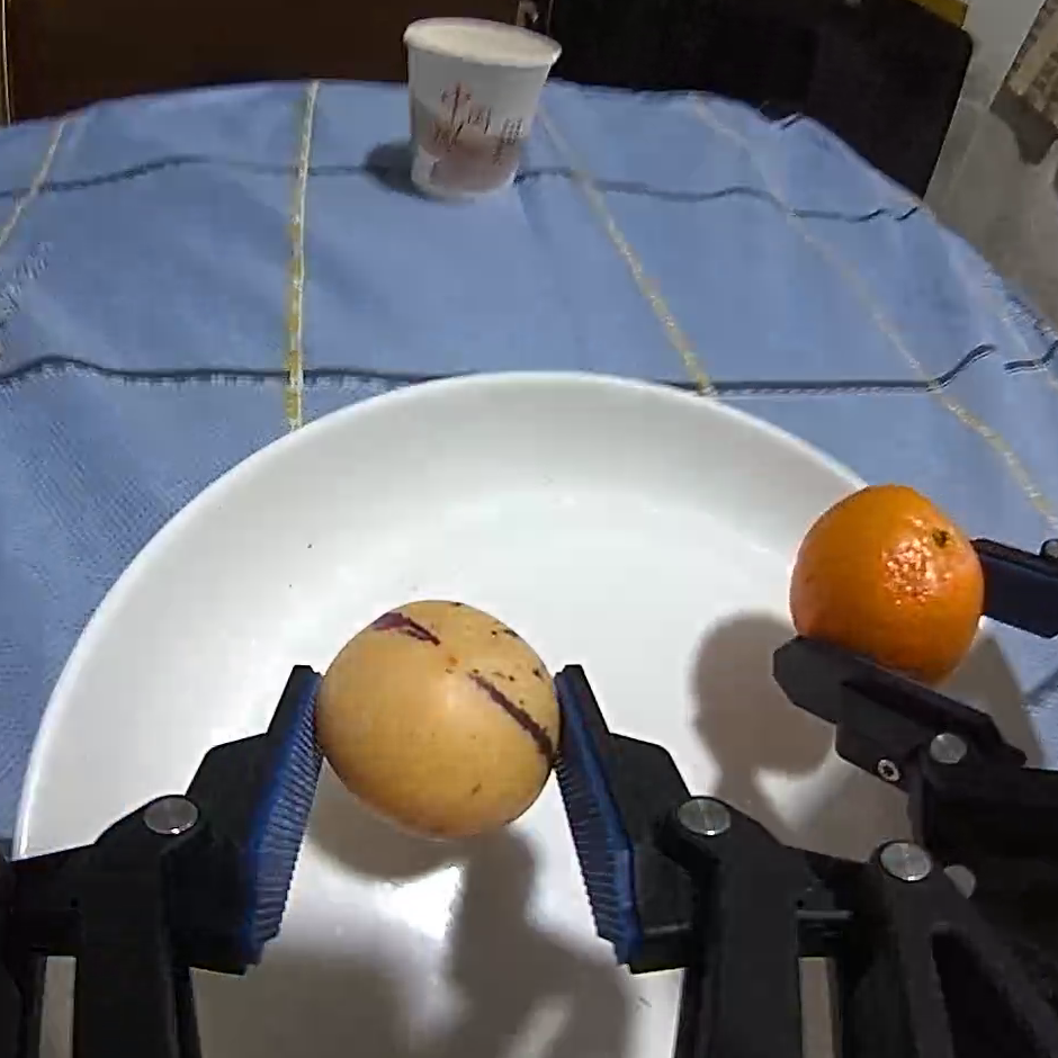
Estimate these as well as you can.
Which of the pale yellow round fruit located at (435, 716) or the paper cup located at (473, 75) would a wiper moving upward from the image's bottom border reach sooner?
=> The pale yellow round fruit.
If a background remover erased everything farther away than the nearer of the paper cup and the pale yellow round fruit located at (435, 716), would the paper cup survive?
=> No.
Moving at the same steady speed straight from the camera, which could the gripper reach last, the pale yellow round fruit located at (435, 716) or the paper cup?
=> The paper cup.
